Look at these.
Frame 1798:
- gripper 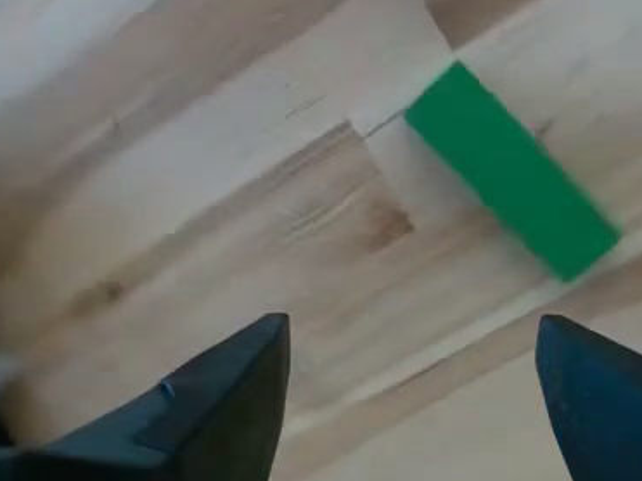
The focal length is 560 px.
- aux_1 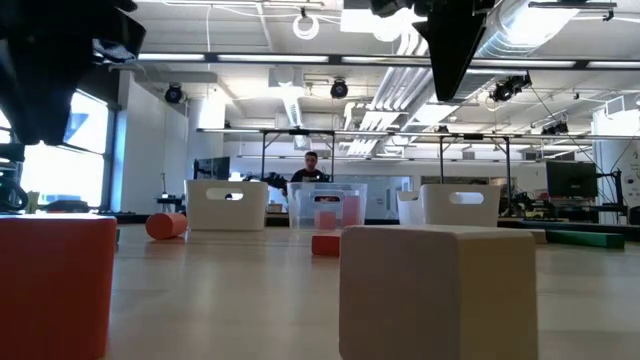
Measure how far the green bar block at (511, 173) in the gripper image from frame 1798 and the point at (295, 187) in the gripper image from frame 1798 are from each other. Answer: 7.3 cm
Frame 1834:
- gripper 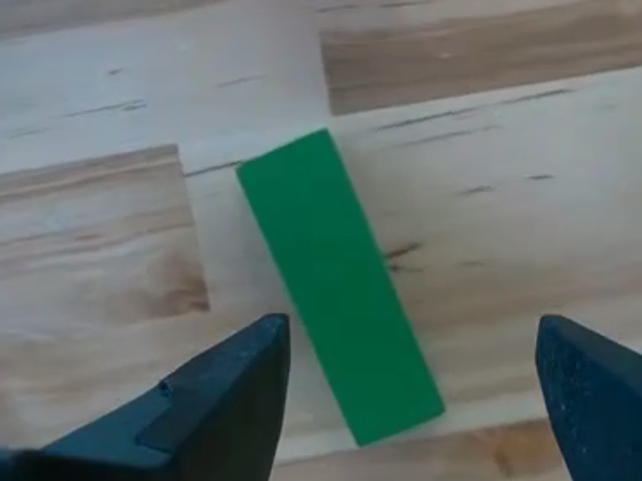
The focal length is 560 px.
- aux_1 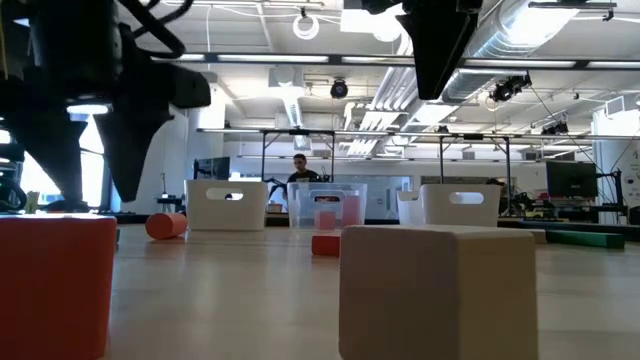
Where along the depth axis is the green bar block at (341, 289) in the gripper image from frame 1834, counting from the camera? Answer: 13.3 cm
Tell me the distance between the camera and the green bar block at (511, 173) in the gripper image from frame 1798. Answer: 16.7 cm
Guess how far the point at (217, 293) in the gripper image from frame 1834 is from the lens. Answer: 15.0 cm
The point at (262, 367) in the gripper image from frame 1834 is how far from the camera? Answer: 8.4 cm
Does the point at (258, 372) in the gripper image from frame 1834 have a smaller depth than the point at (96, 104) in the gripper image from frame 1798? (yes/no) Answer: yes
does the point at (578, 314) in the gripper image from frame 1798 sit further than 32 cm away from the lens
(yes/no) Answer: no
